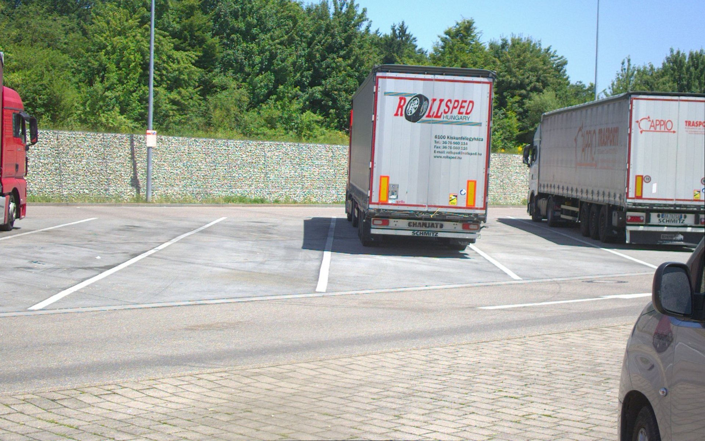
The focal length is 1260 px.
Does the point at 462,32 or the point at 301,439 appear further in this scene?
the point at 462,32

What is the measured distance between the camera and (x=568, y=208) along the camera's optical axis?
42.4m

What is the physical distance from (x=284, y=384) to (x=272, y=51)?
162 feet

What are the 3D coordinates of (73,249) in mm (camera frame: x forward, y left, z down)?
(24780, 5451, 653)

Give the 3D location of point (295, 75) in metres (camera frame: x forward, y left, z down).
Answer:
(57.39, 2.49, -6.38)

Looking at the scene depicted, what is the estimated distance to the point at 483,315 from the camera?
611 inches

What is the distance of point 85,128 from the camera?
48.3 meters

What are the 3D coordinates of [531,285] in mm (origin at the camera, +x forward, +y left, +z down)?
(21325, -3071, 1164)

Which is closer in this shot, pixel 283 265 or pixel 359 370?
pixel 359 370

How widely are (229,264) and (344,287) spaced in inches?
143

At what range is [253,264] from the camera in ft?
75.3

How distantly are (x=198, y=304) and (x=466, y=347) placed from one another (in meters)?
6.52

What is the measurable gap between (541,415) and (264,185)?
4482cm

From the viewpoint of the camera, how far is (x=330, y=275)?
21.8m

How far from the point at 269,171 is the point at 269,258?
28508 millimetres

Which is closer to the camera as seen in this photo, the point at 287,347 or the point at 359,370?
the point at 359,370

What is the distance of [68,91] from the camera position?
48.7 metres

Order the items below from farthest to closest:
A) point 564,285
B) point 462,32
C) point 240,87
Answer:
point 462,32 > point 240,87 > point 564,285

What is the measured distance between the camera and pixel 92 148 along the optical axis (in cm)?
4690

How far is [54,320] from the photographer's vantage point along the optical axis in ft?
47.0

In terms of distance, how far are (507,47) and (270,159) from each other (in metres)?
25.0

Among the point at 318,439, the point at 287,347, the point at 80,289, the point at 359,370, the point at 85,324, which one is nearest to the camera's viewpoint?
the point at 318,439

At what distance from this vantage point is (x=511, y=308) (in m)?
16.6
